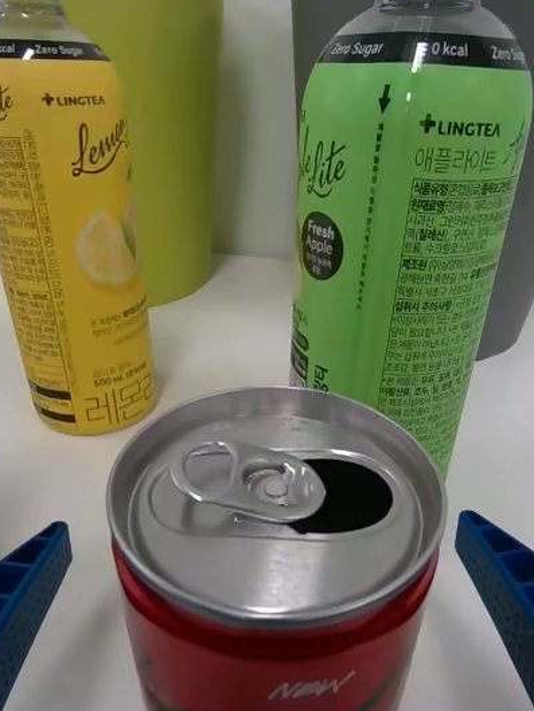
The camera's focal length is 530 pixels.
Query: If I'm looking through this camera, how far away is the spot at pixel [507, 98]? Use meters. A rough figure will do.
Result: about 0.13 meters
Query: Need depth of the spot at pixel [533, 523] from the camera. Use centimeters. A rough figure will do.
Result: about 21 centimeters
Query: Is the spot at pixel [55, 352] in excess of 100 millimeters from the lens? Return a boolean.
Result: true
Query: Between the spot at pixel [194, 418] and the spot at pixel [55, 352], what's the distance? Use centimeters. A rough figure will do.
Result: about 16 centimeters
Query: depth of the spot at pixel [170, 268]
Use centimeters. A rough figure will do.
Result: about 40 centimeters
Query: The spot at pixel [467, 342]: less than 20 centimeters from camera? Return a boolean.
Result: true
